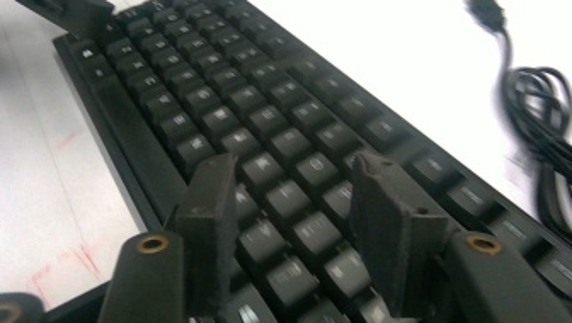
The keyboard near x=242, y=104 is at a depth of 0.19 metres.
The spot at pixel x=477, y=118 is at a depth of 0.21 metres.
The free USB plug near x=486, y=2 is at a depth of 0.27 metres.
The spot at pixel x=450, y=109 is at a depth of 0.22 metres.
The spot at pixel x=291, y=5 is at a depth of 0.28 metres.
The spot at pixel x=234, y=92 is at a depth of 0.20 metres.
